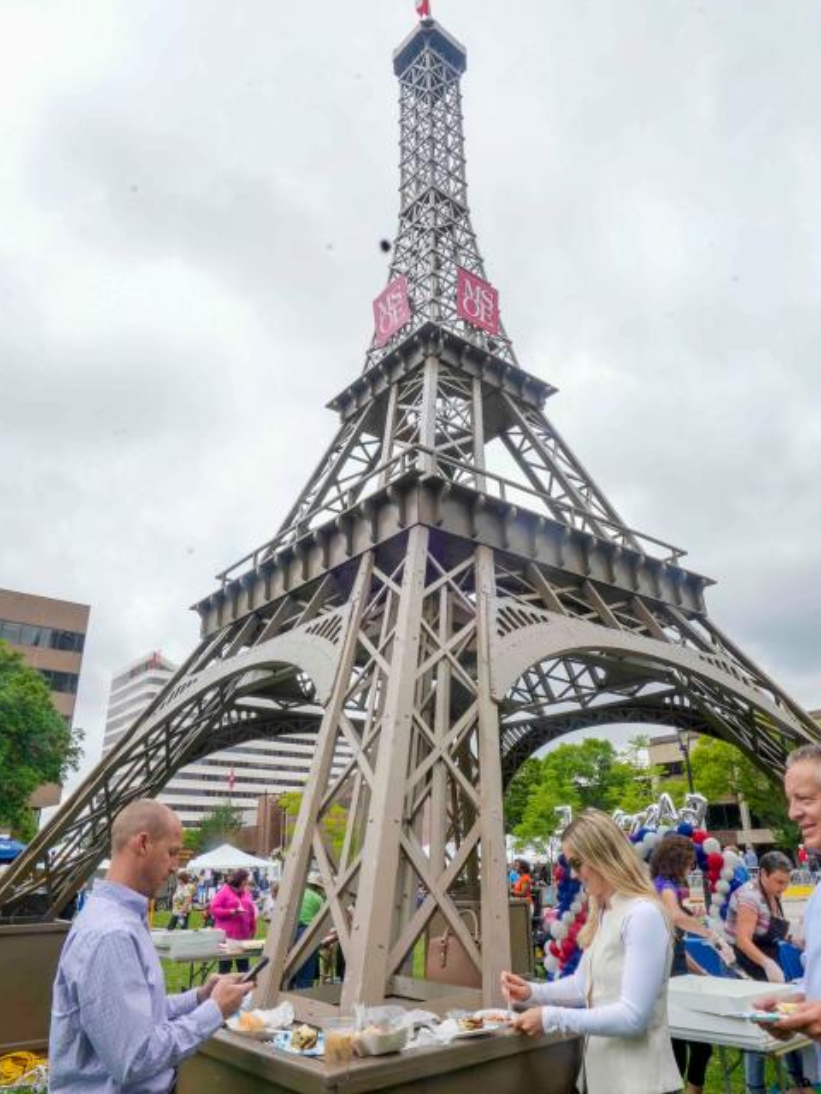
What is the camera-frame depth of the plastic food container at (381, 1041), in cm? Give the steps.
Edge pixels: (355, 1042), (408, 1040)
Physical size across the view ≈ 29.5 cm
Apparent size = √((408 − 355)² + (1042 − 1040)²) = 53 px
Focal length ≈ 710 px
Depth = focal length × physical size / apparent size = 710 × 29.5 / 53 = 395.2 cm
